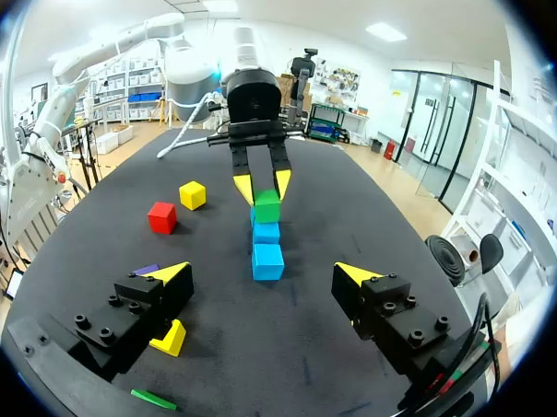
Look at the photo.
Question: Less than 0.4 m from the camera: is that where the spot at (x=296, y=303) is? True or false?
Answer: True

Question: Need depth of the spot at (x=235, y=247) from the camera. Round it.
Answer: 24 cm

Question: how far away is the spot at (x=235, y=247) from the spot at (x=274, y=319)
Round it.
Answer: 11 cm

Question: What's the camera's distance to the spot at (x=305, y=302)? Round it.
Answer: 19 cm

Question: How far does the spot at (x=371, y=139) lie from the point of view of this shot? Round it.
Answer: 445 cm

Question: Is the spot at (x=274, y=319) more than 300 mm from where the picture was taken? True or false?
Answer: False

